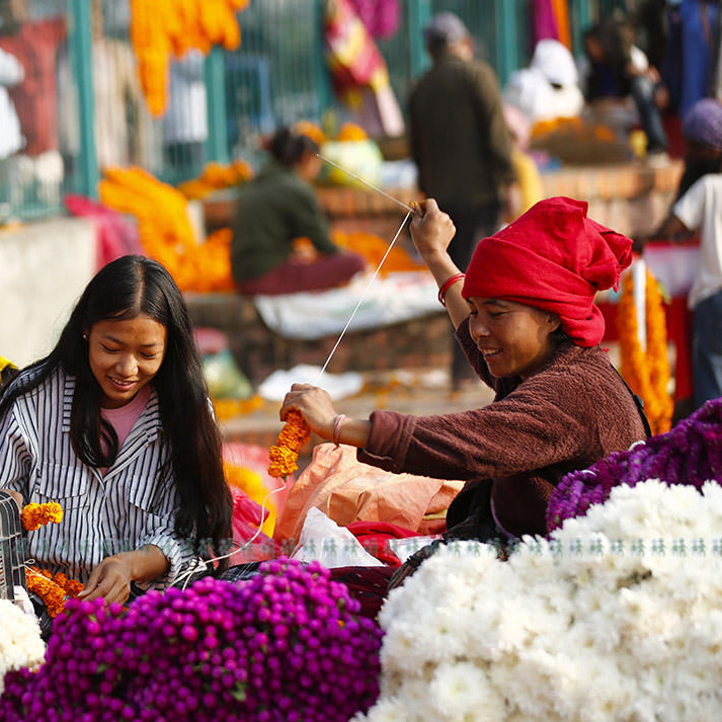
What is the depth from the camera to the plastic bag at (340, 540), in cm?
691.8
